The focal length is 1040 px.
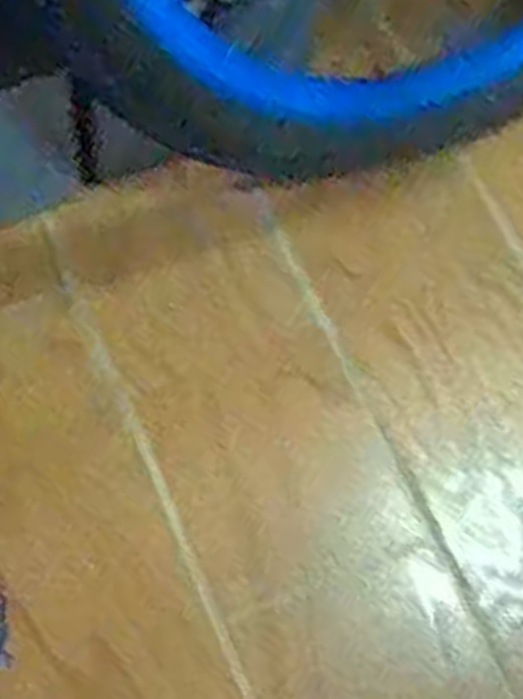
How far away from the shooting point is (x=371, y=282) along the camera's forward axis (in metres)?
0.751

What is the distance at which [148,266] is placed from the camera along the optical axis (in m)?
0.751

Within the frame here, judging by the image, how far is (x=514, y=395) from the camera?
28.79 inches

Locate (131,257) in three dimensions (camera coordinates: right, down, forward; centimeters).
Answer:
(-9.4, -6.7, 75.2)

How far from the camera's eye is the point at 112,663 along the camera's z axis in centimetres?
64.1

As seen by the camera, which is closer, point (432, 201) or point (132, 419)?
point (132, 419)

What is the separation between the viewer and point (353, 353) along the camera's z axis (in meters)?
0.730

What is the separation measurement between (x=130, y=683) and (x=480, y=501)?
254mm

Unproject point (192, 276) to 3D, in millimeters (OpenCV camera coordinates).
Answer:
(-50, -52, 749)

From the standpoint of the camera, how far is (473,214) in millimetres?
782

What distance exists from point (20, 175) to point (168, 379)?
182 mm

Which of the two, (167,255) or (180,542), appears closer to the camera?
(180,542)

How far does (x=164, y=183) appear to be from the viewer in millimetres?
770

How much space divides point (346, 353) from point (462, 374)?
0.081 m

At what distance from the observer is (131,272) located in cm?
74.8

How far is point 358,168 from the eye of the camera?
0.793 meters

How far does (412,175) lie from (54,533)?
1.209ft

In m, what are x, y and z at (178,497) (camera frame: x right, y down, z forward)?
(-0.055, 0.098, 0.686)

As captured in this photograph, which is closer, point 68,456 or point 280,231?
point 68,456

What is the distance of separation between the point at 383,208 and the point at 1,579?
14.87 inches

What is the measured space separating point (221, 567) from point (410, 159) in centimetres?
33.6
